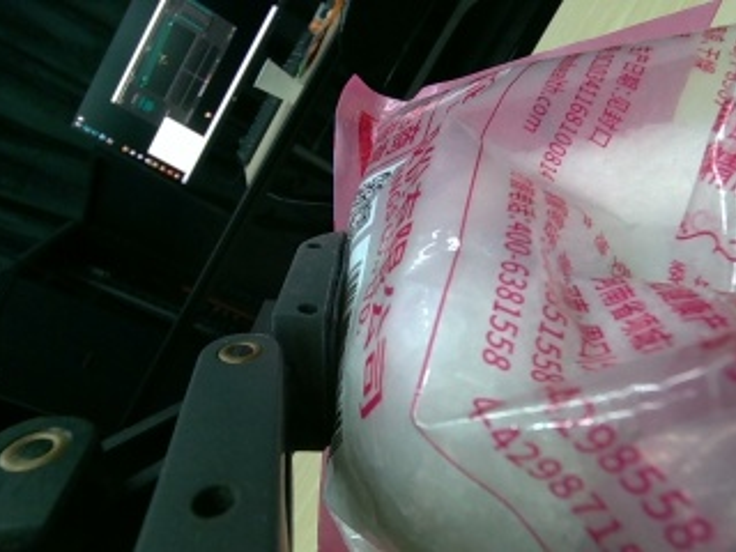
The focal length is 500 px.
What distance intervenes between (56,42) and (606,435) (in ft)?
8.024

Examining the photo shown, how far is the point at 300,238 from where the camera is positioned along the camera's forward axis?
205.9 centimetres

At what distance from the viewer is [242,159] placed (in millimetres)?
1610

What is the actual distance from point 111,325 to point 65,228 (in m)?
0.525

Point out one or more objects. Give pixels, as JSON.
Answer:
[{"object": "pink bag", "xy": [615, 302]}]

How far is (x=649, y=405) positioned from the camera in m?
0.063

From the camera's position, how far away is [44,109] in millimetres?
2011

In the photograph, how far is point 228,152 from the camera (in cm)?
168.2

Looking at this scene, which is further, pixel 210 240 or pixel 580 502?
pixel 210 240

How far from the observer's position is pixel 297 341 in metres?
0.086

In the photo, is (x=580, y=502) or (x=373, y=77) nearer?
(x=580, y=502)

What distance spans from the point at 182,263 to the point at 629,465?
6.543 ft

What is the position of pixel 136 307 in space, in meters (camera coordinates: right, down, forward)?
(-0.810, 0.109, 1.777)

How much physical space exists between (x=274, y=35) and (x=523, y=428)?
5.708ft

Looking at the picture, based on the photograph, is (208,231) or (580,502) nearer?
(580,502)

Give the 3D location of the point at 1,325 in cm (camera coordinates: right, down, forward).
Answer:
(-106.8, 14.4, 148.2)

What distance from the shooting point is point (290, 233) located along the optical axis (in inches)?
80.18

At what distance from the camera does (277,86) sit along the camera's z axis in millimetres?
1294
